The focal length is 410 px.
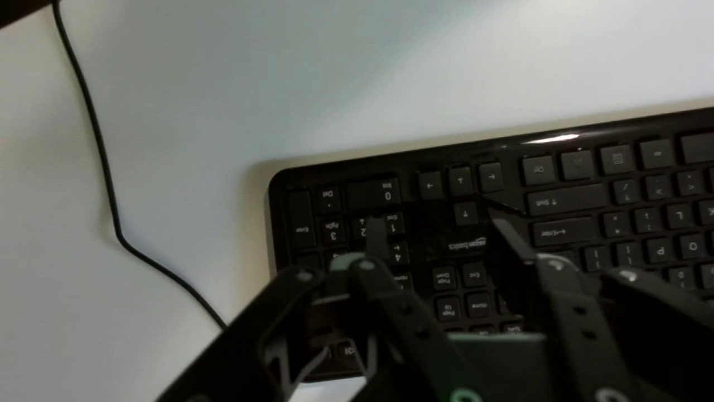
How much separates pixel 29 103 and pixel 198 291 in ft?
0.569

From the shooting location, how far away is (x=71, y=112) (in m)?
0.280

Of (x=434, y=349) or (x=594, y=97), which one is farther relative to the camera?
(x=594, y=97)

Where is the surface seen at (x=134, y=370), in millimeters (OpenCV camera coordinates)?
(-158, 117, 287)

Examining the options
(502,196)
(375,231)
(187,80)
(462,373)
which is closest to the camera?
(462,373)

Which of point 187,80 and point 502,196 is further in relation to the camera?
point 187,80

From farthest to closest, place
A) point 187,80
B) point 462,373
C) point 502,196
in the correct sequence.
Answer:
1. point 187,80
2. point 502,196
3. point 462,373

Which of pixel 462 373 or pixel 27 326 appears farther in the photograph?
pixel 27 326

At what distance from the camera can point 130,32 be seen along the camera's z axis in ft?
0.907

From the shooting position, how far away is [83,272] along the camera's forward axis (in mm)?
285

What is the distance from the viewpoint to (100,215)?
282 millimetres

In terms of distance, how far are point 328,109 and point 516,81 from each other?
12.5 cm

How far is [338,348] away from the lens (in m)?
0.257

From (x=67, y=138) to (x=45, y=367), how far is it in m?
0.162

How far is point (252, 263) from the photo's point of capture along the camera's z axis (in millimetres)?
279

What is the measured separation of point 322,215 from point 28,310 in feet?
0.729

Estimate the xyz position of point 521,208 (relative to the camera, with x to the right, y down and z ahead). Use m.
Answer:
(0.101, 0.004, 0.255)

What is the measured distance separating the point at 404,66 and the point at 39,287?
29.5cm

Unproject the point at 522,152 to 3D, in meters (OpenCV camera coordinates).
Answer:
(0.102, -0.032, 0.257)

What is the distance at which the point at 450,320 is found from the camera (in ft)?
0.831

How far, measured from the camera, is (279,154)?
0.276m

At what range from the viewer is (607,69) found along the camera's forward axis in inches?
10.43

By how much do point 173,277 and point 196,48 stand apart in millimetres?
155
